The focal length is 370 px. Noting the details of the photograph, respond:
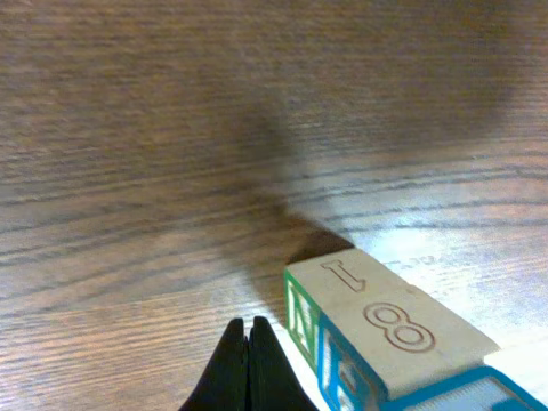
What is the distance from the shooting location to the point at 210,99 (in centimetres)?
10.4

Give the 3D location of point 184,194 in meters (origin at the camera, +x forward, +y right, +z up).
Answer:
(0.110, -0.027, 0.003)

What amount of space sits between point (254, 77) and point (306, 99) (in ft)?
0.060

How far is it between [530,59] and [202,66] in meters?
0.123

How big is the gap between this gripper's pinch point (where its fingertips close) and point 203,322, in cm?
3.6

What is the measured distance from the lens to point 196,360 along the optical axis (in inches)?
5.12

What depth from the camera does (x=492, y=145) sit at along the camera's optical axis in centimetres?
14.9

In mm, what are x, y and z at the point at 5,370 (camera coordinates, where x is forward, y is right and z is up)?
(106, -81, -50)

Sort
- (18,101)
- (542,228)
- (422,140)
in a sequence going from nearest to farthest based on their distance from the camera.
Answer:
(18,101), (422,140), (542,228)

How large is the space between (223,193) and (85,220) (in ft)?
0.133

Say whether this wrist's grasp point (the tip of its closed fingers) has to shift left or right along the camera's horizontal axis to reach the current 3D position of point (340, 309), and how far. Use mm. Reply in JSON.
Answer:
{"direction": "right", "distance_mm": 25}

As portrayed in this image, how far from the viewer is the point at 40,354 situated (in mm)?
108

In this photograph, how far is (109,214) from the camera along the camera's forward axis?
0.339 ft

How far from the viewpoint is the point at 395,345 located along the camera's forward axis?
0.295 ft

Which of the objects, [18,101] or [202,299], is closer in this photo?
[18,101]

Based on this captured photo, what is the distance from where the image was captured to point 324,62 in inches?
4.47

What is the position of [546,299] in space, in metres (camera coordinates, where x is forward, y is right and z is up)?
(0.196, 0.139, -0.048)

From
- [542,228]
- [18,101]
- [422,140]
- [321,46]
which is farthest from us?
[542,228]

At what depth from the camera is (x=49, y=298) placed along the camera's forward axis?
104mm

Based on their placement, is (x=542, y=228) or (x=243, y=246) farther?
(x=542, y=228)

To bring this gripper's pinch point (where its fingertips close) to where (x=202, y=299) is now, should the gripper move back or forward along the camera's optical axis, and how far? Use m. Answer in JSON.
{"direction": "forward", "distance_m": 0.028}

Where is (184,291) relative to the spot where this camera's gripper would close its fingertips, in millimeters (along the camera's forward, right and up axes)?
(25, -23, 6)

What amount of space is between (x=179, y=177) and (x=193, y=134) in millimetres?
13

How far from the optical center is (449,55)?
129mm

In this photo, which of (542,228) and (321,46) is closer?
(321,46)

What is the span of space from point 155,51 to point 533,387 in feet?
0.865

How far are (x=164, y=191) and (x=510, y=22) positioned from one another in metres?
0.133
